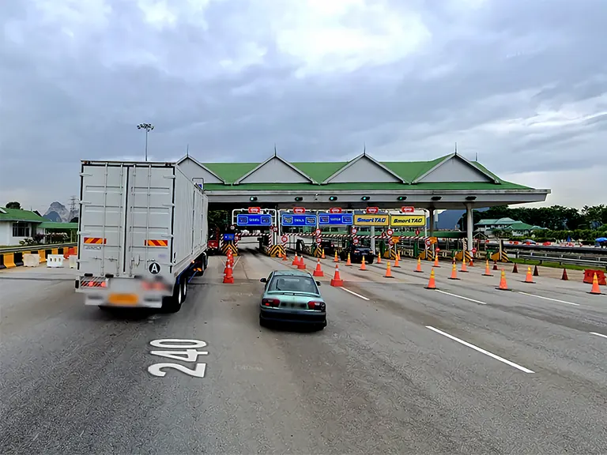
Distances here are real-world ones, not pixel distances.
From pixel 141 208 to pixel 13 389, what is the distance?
4.93m

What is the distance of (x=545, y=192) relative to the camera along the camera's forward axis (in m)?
37.5

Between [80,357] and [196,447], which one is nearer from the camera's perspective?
[196,447]

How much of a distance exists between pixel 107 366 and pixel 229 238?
28.8 m

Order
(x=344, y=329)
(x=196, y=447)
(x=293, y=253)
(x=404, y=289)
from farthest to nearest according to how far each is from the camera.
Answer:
(x=293, y=253) → (x=404, y=289) → (x=344, y=329) → (x=196, y=447)

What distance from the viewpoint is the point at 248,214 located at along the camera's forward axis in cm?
3700

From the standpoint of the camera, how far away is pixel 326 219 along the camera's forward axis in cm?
3875

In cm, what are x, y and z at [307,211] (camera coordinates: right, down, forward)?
(41, -153, 4059)

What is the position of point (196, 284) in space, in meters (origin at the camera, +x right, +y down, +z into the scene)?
(-4.23, 2.26, 16.98)

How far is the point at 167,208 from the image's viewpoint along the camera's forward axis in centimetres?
975

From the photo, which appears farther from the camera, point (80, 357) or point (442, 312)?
point (442, 312)

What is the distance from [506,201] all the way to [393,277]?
73.9 ft

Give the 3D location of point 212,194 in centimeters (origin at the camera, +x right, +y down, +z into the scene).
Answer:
(-796, -286, 3747)

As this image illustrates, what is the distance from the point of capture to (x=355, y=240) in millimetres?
36125

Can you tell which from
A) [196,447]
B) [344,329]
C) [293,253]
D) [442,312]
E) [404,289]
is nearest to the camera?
[196,447]

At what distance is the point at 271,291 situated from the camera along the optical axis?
9438 mm

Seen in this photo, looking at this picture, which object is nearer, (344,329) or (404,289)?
(344,329)

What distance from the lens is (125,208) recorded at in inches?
378

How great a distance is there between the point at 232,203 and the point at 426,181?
19.6 metres

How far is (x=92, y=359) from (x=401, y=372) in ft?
15.7

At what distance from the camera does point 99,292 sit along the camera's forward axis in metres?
9.43

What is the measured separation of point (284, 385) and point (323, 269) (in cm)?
2144

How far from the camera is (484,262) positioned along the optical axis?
38281 millimetres
